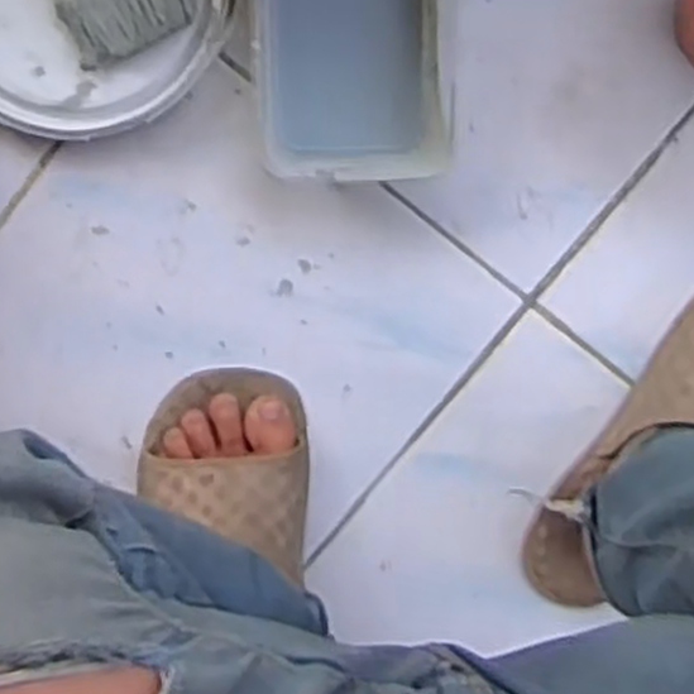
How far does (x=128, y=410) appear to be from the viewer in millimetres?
639

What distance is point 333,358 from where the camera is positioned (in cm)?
64.2

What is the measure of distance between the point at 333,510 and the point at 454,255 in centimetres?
19.0

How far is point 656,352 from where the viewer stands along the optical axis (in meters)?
0.656

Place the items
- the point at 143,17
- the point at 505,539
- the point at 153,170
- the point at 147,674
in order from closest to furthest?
the point at 147,674 → the point at 143,17 → the point at 153,170 → the point at 505,539

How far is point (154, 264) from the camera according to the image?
1.995 ft

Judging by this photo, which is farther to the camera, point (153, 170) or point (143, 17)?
point (153, 170)

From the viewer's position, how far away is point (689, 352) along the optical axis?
62.4 cm

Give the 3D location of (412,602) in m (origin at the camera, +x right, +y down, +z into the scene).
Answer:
(0.044, 0.174, 0.695)

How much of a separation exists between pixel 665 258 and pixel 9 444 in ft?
1.583

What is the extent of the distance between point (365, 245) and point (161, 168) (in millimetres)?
139

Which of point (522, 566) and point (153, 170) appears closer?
point (153, 170)

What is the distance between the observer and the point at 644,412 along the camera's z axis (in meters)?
0.648

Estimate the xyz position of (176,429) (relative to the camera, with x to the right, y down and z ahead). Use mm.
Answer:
(-110, 52, 627)

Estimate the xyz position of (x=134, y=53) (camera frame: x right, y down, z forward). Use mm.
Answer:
(-122, -168, 537)

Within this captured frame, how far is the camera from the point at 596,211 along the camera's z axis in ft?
2.069

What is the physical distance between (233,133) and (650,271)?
29.0 cm

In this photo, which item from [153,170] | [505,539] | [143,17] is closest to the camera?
[143,17]

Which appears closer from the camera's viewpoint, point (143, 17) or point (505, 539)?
point (143, 17)

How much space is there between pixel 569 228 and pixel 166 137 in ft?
0.869

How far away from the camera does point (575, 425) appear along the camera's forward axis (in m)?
0.670

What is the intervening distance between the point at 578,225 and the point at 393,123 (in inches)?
5.52

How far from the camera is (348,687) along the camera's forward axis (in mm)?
421
